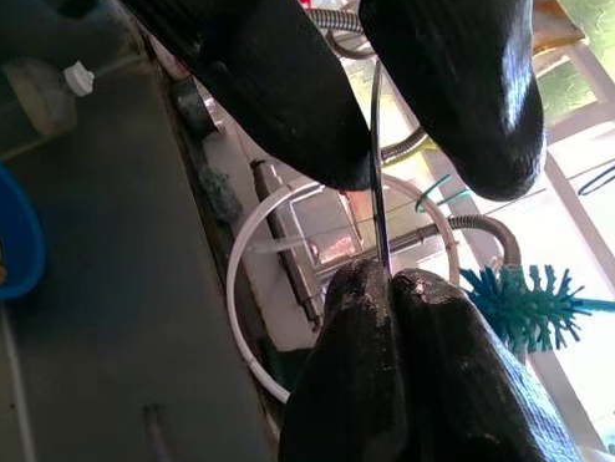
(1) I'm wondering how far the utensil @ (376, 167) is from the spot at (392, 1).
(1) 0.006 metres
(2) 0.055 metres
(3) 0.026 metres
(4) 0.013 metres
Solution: (2) 0.055 metres
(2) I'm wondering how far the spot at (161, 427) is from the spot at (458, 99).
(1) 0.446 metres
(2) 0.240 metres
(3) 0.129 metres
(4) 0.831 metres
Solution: (1) 0.446 metres
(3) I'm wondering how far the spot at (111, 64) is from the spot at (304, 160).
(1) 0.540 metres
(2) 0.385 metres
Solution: (1) 0.540 metres
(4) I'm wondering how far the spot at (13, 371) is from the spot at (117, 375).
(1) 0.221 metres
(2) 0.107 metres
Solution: (2) 0.107 metres
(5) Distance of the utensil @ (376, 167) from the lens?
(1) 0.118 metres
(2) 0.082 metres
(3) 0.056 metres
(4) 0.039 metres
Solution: (1) 0.118 metres
